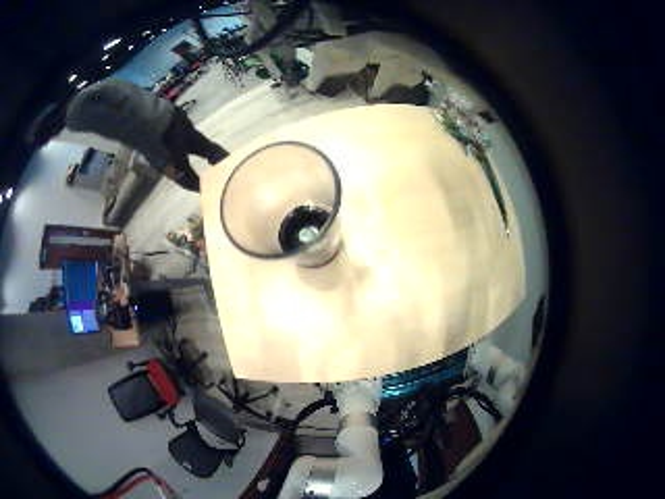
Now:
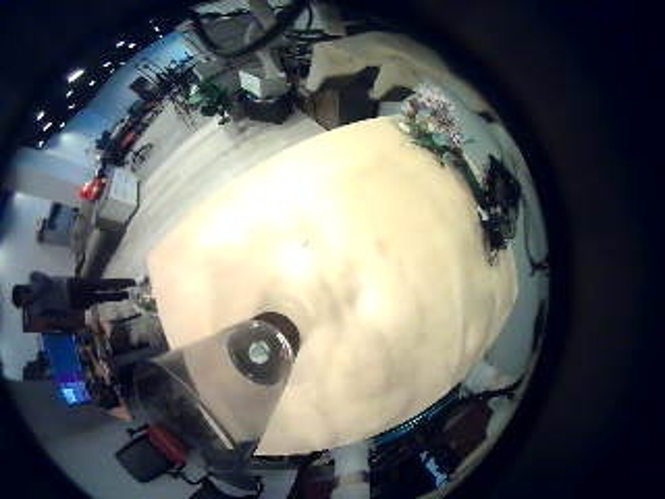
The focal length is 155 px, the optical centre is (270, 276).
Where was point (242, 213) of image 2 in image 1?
hidden
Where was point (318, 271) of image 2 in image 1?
[361, 194]
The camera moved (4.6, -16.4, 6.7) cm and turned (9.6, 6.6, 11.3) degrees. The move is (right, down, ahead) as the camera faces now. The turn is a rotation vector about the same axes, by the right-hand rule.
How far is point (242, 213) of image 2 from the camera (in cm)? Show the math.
Match in image 1: hidden, so can't triangulate
Estimated depth ≈ 35.3 cm
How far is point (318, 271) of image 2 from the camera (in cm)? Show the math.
Match in image 1: (361, 194)
Lens distortion: too large to triangulate
Estimated depth ≈ 29.4 cm
